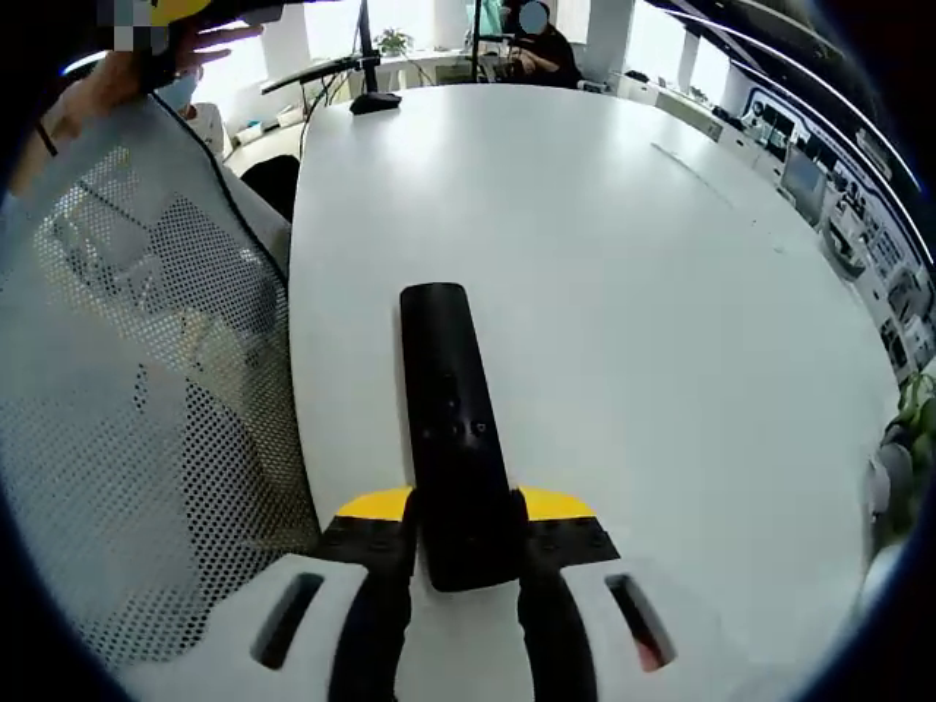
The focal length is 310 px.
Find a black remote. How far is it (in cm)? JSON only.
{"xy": [473, 519], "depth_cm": 10.9}
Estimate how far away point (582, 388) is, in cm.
15.2
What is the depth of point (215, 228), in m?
0.154
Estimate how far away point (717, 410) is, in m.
0.141
